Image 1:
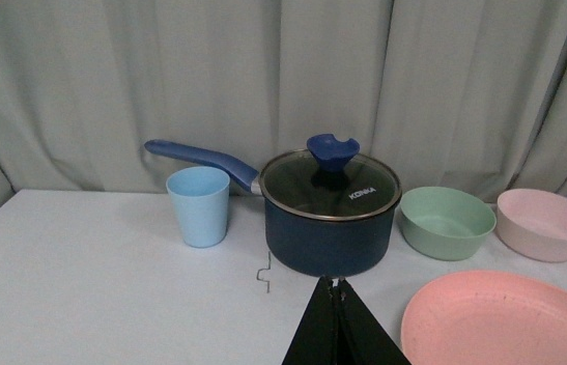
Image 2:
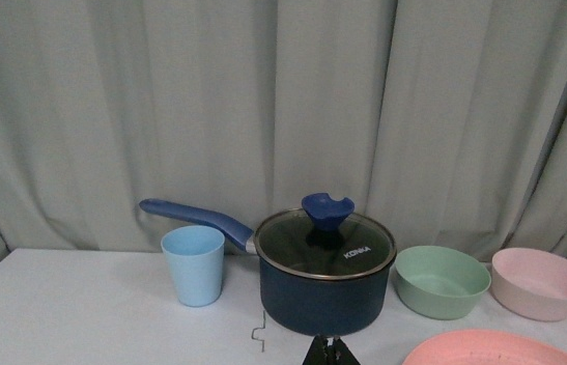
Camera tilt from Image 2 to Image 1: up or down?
down
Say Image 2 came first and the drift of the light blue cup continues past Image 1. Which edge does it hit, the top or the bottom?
the top
